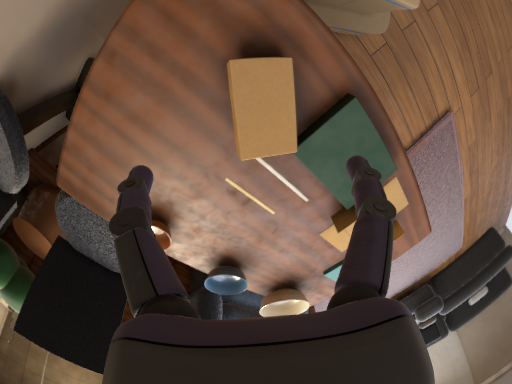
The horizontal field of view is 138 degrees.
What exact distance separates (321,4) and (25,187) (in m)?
1.552

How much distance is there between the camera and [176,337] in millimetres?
36

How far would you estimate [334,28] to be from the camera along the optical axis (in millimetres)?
649

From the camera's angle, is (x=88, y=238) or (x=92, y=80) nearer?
(x=92, y=80)

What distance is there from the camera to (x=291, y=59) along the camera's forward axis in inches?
9.02

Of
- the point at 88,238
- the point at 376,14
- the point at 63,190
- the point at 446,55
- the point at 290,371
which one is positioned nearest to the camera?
the point at 290,371

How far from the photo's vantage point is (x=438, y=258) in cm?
220.9

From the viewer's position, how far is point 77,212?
0.402 m

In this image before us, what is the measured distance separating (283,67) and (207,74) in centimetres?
10.6

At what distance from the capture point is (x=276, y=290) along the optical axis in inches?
24.52

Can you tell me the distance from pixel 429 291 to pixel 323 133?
357.1cm

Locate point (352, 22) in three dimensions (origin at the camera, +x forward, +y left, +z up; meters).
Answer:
(0.580, -0.374, 0.656)

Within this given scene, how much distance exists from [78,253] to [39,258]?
0.546m

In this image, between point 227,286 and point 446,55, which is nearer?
point 227,286

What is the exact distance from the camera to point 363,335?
33mm

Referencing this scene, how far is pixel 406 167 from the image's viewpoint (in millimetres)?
375

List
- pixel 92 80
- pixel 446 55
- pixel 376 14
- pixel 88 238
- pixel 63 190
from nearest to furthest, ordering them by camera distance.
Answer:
1. pixel 92 80
2. pixel 63 190
3. pixel 88 238
4. pixel 376 14
5. pixel 446 55

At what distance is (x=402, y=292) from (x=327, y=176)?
12.855ft

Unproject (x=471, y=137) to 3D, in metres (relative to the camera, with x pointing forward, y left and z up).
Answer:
(1.094, -1.823, 0.461)

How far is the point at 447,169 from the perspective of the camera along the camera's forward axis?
1.245 meters

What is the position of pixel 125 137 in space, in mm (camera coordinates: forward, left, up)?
(302, 218, 91)

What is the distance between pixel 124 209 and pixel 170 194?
0.308 m

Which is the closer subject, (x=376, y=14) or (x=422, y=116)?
(x=376, y=14)
